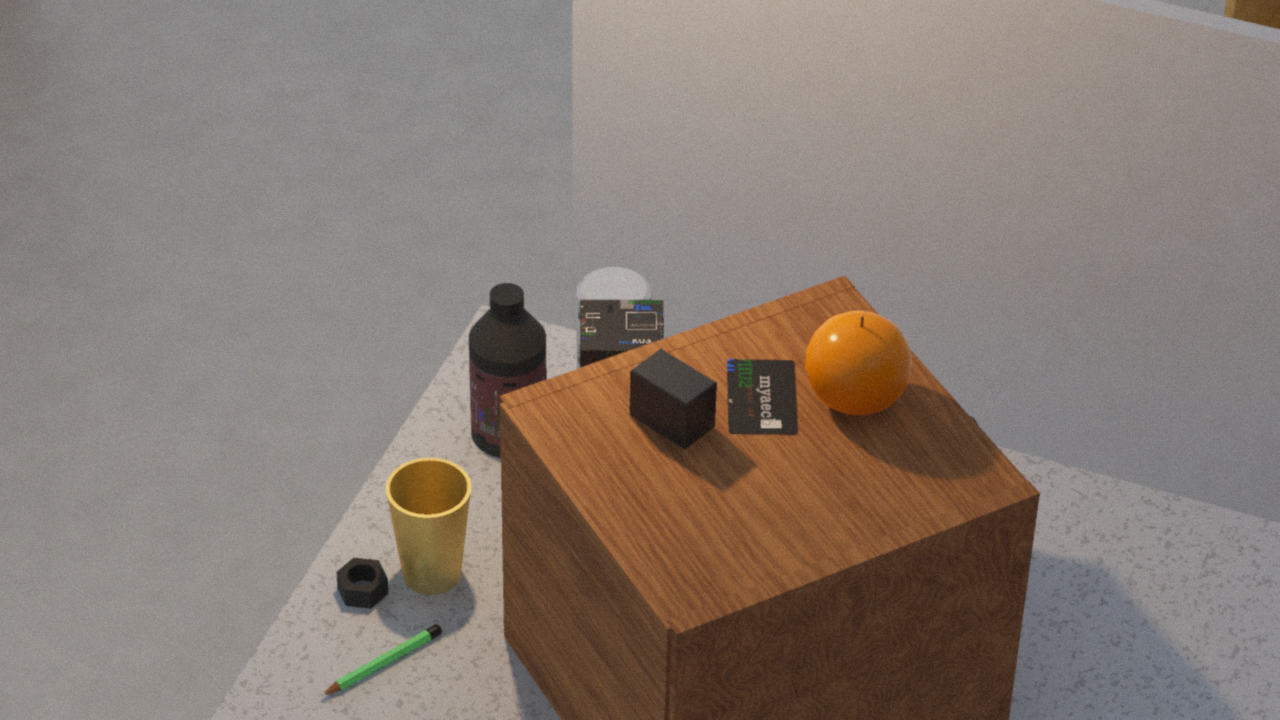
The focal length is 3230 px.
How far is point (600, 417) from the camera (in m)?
2.520
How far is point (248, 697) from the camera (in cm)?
265.4
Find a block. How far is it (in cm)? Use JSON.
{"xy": [673, 398], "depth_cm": 246.9}
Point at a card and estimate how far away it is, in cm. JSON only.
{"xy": [761, 397], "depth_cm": 253.9}
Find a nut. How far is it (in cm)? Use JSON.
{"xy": [362, 592], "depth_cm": 271.7}
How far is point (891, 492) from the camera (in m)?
2.463
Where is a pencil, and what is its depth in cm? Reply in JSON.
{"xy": [384, 659], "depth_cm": 267.5}
